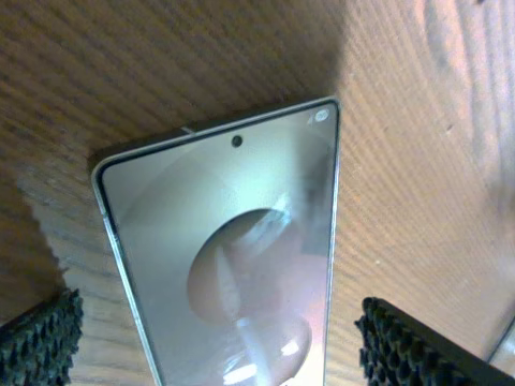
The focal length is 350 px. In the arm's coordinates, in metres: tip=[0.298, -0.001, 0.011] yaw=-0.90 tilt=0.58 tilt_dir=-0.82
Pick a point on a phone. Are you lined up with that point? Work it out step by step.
Phone: pixel (217, 196)
Going straight down, the gripper lands at: (192, 282)
Offset right in the image ≈ 0.008 m
Offset up in the image ≈ 0.028 m
Image right, in the arm's axes = (cos(yaw), sin(yaw)) = (cos(-0.90), sin(-0.90)) = (0.622, -0.783)
Image up, in the arm's axes = (-sin(yaw), cos(yaw)) = (0.783, 0.622)
Move = offset right × image right + offset up × image up = 0.008 × (0.622, -0.783) + 0.028 × (0.783, 0.622) = (0.027, 0.011) m
Target = tip + move = (0.298, -0.001) + (0.027, 0.011) = (0.325, 0.010) m
Length of the move = √(0.027² + 0.011²) = 0.029 m
Lined up (within 0.02 m)? 0.029 ≥ 0.02, so no
